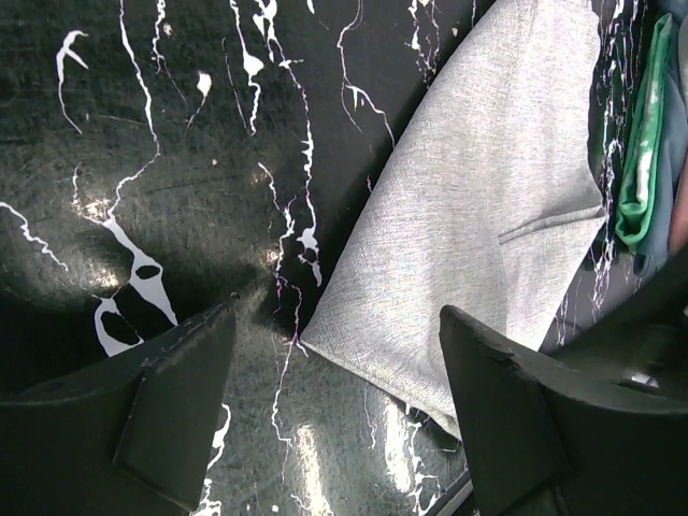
Is the cloth seen at (639, 180) leftward or rightward of the gripper? right
Tell me the along-axis distance from the gripper's tips to the cloth seen at (639, 180). Report lengths in cm. Roughly is fine. roughly 27 centimetres
